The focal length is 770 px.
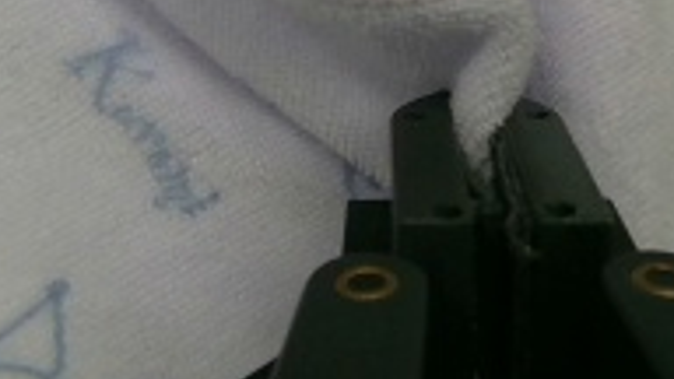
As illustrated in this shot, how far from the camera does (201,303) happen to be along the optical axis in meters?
0.105

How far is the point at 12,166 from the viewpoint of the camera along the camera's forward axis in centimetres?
10.8

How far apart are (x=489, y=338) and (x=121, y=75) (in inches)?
2.55

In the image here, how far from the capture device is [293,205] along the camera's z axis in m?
0.113

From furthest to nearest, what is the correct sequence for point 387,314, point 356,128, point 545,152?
point 356,128 > point 545,152 > point 387,314

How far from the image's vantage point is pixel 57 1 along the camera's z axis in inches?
4.64

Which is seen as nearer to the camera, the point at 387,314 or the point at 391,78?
the point at 387,314

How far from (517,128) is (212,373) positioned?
2.00 inches

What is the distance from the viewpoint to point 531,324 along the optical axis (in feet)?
0.253

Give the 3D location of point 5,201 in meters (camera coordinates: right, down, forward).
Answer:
(-0.044, 0.001, 0.107)

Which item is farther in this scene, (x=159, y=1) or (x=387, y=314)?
(x=159, y=1)

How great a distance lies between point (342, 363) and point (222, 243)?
4.9cm

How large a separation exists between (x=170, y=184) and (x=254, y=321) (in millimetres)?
22

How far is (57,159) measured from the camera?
109 mm

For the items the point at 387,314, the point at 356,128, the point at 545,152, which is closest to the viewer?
the point at 387,314

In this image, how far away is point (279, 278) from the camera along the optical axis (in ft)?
0.363

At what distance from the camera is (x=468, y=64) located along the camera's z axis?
0.108 meters

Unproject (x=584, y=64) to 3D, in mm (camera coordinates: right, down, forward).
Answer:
(37, -18, 109)

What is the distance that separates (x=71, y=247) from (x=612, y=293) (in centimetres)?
6.9

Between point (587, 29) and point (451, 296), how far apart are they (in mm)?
53

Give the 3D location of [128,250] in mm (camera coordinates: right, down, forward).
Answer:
(-27, 8, 105)

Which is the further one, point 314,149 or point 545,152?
point 314,149

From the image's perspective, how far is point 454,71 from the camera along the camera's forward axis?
11.1cm
